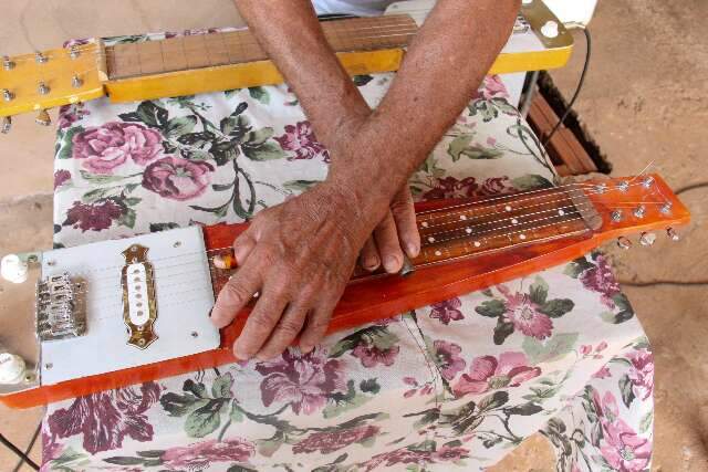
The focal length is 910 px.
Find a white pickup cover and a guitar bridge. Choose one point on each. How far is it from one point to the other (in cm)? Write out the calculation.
White pickup cover: at (107, 304), depth ≈ 99.7 cm
Guitar bridge: at (60, 308), depth ≈ 97.3 cm
Gap in the image plane ≈ 4.4 cm
Depth gap = 99.7 - 97.3 = 2.4 cm
Distance = √(gap in the image plane² + depth gap²) = √(4.4² + 2.4²) = 5.0 cm
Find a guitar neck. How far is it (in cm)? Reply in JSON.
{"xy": [249, 48], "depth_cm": 131.0}
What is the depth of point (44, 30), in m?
1.888
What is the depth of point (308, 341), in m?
1.013
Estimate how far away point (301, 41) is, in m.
1.172
